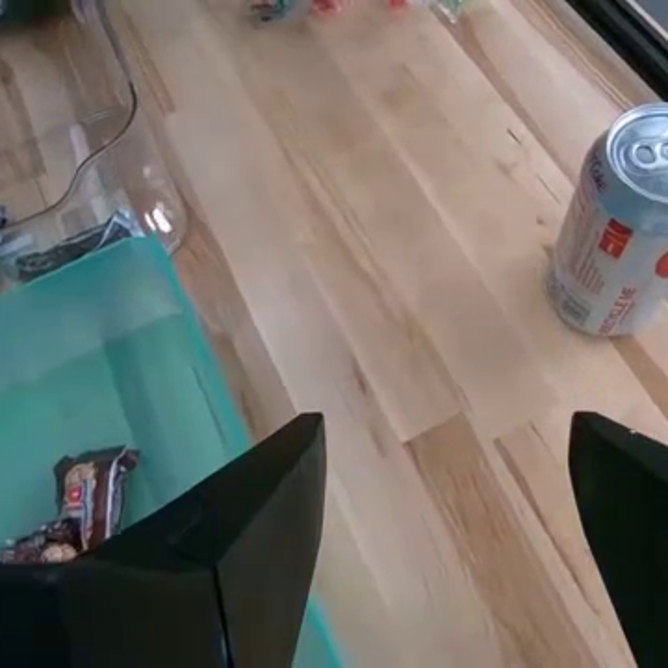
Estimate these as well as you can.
<question>In the left-right direction, how far is the can at column 657, row 182 from the fingers?</question>
<answer>0.094 meters to the right</answer>
<question>How far in front of the end effector tip, along its axis, is the can at column 657, row 182?</question>
<answer>0.156 meters</answer>
<question>you need to point at the can at column 657, row 182 - up or down in your camera picture?</question>
<answer>up</answer>
